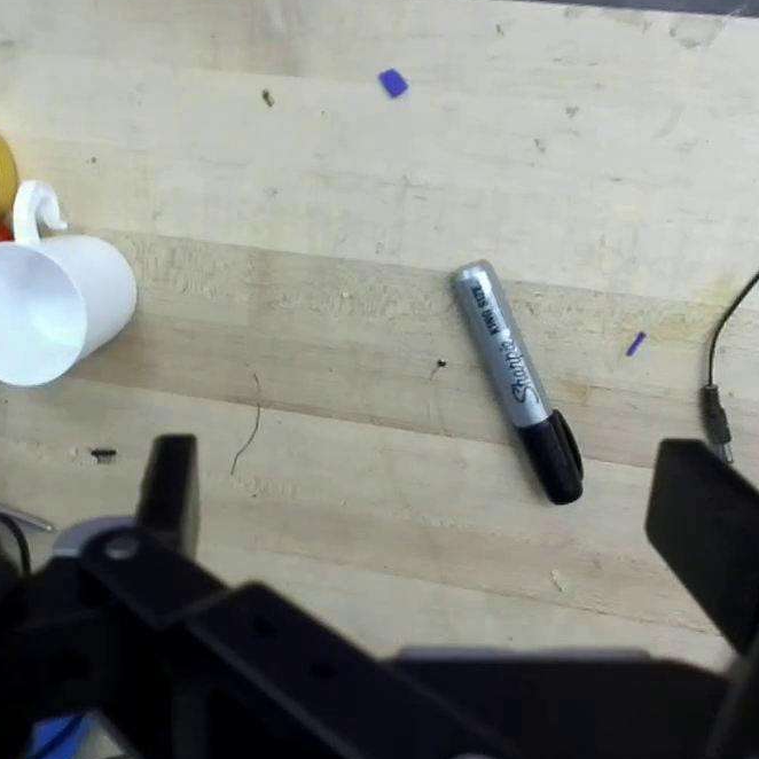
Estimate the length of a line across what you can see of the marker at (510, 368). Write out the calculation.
Actual span ≈ 13.9 cm
Endpoints: (462, 266), (574, 500)
Span in pixels = sqrt((574 - 462)^2 + (500 - 266)^2) = 259 px
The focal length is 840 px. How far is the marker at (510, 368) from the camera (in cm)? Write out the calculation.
Depth = focal length * actual span / span in pixels = 840 * 13.9 / 259 = 45.1 cm
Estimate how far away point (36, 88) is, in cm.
46.8
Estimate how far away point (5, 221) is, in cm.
49.1
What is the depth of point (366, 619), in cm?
51.5
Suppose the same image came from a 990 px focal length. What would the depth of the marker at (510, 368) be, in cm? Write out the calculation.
Depth = focal length * actual span / span in pixels = 990 * 13.9 / 259 = 53.1 cm
